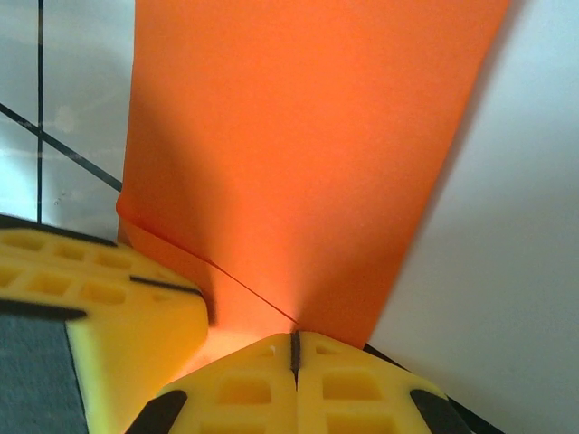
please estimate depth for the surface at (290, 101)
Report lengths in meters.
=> 0.082 m
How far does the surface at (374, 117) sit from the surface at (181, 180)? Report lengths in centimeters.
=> 6.2 cm
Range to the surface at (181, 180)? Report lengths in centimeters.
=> 10.8 cm
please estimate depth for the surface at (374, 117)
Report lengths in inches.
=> 2.9 in
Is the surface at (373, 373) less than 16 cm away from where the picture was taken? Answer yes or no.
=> Yes
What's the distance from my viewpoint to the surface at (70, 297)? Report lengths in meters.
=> 0.083 m
